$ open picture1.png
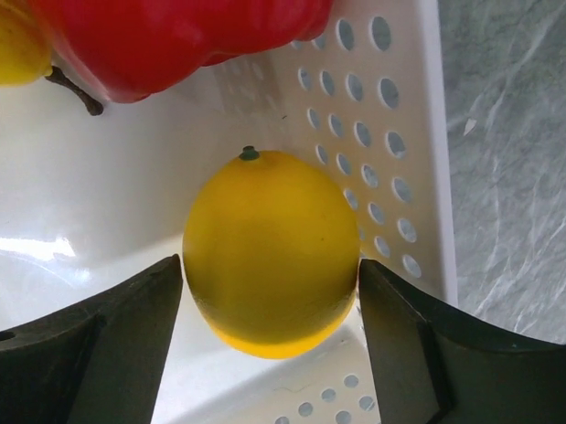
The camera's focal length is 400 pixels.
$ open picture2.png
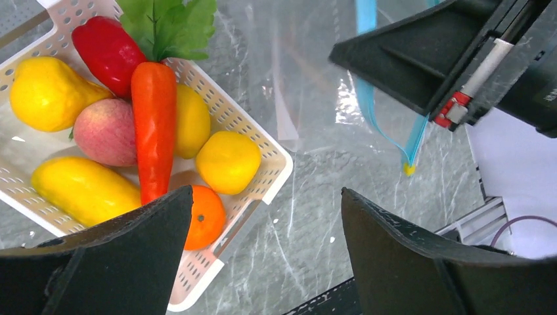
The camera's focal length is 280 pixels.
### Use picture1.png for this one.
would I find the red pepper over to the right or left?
left

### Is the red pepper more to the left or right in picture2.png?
left

